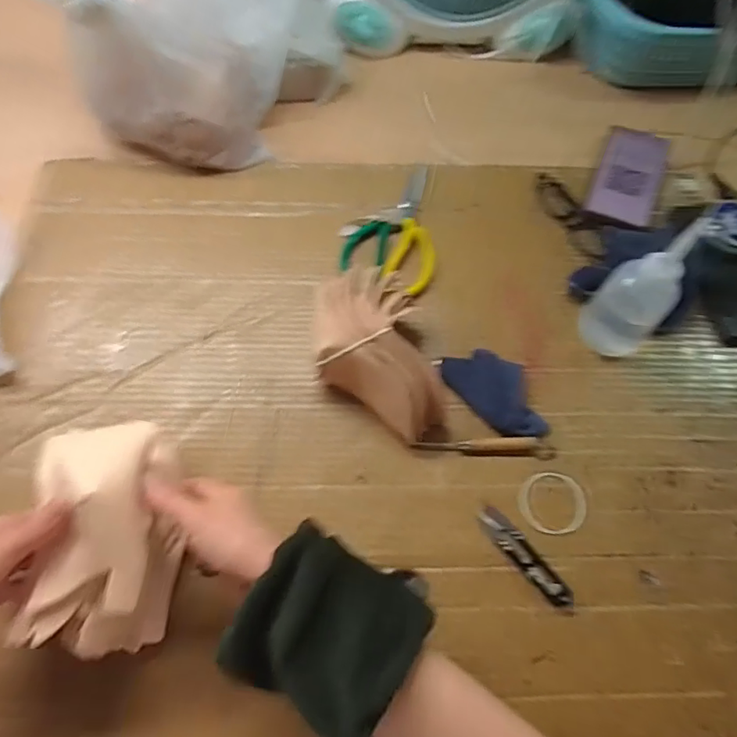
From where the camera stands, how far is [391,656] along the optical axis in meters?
0.323

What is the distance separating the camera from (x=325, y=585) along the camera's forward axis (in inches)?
13.46

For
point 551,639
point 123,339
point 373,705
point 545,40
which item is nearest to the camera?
point 373,705

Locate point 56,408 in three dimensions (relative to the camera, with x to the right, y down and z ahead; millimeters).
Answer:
(-298, 38, 515)

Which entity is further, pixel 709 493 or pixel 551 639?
pixel 709 493

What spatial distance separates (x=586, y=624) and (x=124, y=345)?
49.2 cm

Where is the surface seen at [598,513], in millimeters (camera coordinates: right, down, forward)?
(207, 130, 487)

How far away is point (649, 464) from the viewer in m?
0.507

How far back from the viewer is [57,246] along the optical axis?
0.585m

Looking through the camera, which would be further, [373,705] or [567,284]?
[567,284]

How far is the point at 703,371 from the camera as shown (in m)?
0.533

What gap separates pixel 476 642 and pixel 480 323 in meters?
0.297

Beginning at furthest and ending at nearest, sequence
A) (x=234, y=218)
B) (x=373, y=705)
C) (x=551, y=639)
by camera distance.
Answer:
(x=234, y=218)
(x=551, y=639)
(x=373, y=705)

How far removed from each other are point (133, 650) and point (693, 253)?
634mm

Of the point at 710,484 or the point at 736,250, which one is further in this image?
the point at 736,250

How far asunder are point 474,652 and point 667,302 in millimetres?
351

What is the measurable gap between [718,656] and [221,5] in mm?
846

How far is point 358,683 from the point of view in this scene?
12.21 inches

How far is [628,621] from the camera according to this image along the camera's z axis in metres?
0.437

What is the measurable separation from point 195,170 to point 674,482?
0.621 metres

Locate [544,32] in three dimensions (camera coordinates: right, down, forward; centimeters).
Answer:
(24.2, -46.3, 72.0)

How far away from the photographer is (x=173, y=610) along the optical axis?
42.9 cm

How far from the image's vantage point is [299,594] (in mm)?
329
